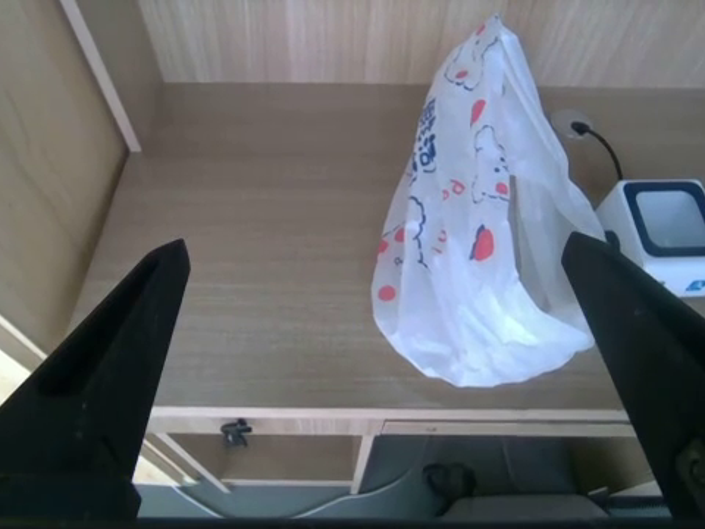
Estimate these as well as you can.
Query: Along the optical axis, what's the offset from the spot at 77,429 to the spot at 508,382? Give it in inches.
Result: by 15.4 in
Query: Please tell me whether the spot at 458,182 or the spot at 310,241 is farther from the camera.
Result: The spot at 310,241, it's more distant.
Query: What's the distance to the spot at 372,351 from the camera position? Give it in inches.
Result: It's 18.6 in away.
Query: Which is at a greater distance from the camera, the spot at 389,162 or the spot at 686,234?
Result: The spot at 389,162, by depth.
